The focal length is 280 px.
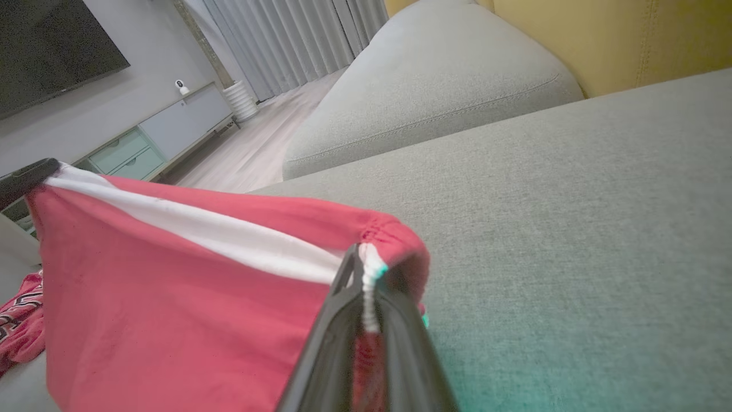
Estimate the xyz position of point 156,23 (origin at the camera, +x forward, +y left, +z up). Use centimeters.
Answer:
(260.6, 202.7, 198.7)

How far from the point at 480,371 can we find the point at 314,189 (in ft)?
0.805

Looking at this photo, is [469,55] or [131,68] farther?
[131,68]

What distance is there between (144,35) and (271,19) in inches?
53.01

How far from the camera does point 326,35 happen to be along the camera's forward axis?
322.1 centimetres

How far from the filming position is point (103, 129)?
6.867 ft

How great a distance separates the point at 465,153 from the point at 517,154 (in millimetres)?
43

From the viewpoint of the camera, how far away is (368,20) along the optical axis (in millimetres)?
3074

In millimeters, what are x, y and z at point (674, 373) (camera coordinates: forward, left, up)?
(90, -106, -49)

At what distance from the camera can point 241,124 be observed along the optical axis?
10.182 ft

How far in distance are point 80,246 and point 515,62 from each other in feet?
1.969

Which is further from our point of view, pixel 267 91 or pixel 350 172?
pixel 267 91

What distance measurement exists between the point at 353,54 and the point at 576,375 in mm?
3872

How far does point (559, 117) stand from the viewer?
0.808ft

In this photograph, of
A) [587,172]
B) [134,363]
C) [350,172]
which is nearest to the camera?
[134,363]

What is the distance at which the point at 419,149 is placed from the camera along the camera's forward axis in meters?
0.295

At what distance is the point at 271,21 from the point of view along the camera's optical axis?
3.201 metres

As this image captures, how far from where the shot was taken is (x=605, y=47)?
36.2 cm

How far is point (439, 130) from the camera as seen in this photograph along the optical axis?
456mm

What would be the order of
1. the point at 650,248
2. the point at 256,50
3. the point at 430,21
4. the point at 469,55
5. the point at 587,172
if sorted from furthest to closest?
the point at 256,50 → the point at 430,21 → the point at 469,55 → the point at 587,172 → the point at 650,248

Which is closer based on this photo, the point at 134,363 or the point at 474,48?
the point at 134,363

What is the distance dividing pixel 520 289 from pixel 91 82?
3.116 meters

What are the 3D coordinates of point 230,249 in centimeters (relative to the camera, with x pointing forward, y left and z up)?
(14.5, 7.0, -1.1)
